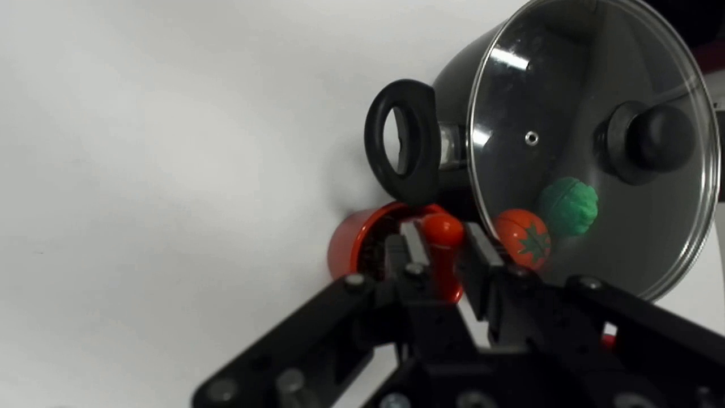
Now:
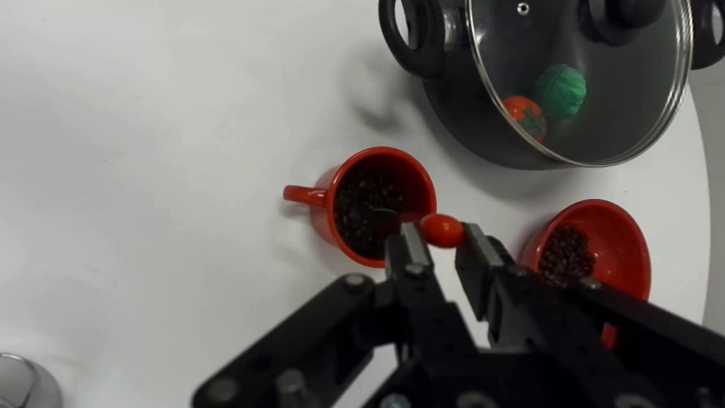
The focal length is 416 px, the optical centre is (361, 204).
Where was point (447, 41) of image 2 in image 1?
[443, 160]
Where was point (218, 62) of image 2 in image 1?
[189, 148]
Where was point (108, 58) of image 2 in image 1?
[63, 136]
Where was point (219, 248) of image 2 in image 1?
[159, 357]
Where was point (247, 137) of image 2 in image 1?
[210, 232]
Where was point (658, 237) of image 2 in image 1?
hidden
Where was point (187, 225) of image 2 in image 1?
[124, 329]
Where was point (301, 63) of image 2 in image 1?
[283, 154]
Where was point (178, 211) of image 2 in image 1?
[117, 312]
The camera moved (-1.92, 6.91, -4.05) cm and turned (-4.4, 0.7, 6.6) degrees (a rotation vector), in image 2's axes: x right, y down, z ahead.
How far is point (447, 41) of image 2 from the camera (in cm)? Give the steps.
In image 1: (443, 160)
Lens distortion: small
Corrected for the turn = (443, 160) rotated by (4.4, -0.7, -6.6) degrees = (431, 119)
Parallax in y = 119 − 41 = 78 px
Pixels from centre = 119 − 204 = -85 px
Depth = (focal length × move down − pixels from centre × move ahead) ÷ parallax = (416 × 6.91 − (-85) × (-4.05)) ÷ 78 = (2874.56 − 344.25) ÷ 78 = 2530.31 ÷ 78 = 32.4 cm
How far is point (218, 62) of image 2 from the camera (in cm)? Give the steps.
In image 1: (189, 148)
Lens distortion: small
Corrected for the turn = (189, 148) rotated by (4.4, -0.7, -6.6) degrees = (174, 136)
Parallax in y = 136 − 62 = 74 px
Pixels from centre = 136 − 204 = -68 px
Depth = (focal length × move down − pixels from centre × move ahead) ÷ parallax = (416 × 6.91 − (-68) × (-4.05)) ÷ 74 = (2874.56 − 275.4) ÷ 74 = 2599.16 ÷ 74 = 35.1 cm
